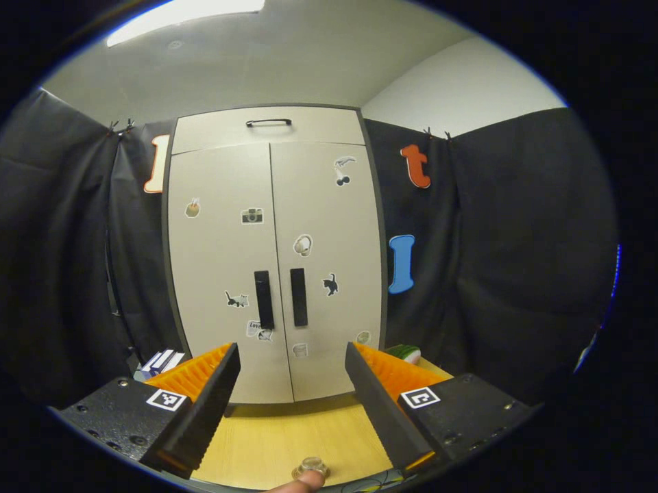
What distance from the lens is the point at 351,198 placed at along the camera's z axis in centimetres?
50.5

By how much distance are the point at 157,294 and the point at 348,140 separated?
0.932 m

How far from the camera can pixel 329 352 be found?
49.2 centimetres

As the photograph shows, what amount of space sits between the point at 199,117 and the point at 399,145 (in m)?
0.923

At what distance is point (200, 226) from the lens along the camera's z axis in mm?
415

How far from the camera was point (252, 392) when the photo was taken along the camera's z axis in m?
0.440

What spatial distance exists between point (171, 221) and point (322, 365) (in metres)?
0.546

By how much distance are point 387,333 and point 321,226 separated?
31.99 inches

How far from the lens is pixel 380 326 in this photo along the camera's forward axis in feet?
1.742

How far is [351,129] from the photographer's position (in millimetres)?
524

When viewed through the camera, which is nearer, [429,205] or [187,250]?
[187,250]

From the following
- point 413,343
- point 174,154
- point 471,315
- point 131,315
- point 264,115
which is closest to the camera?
point 174,154

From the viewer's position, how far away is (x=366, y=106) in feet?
6.933

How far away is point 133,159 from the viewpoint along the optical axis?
0.595 metres

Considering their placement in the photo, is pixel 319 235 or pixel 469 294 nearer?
pixel 319 235

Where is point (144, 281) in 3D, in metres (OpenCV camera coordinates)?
(-0.731, 0.163, 0.641)

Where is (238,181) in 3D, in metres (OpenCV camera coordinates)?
(-0.196, -0.165, 0.435)

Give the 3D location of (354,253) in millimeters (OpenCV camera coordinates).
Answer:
(60, 19, 506)

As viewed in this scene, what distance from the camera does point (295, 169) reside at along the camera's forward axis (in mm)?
471

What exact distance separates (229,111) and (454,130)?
146.7 centimetres

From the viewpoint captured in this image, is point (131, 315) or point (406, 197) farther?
point (406, 197)

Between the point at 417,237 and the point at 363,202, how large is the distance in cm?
61.6

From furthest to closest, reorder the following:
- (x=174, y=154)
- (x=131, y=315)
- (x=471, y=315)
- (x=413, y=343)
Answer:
1. (x=413, y=343)
2. (x=471, y=315)
3. (x=131, y=315)
4. (x=174, y=154)
